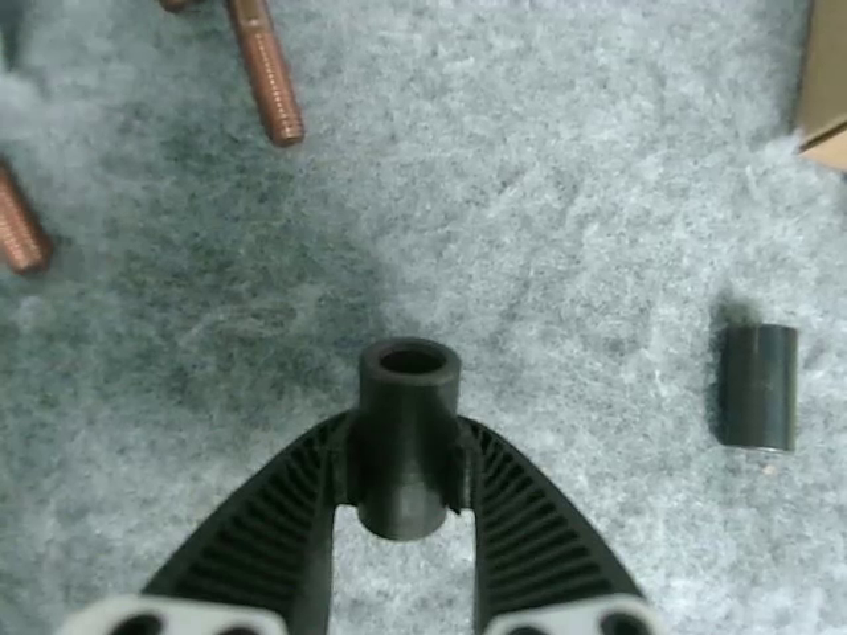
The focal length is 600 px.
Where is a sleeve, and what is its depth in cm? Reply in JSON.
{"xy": [406, 396], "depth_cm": 10.0}
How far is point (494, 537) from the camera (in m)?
0.092
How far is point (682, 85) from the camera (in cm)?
18.6
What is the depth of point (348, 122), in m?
0.162
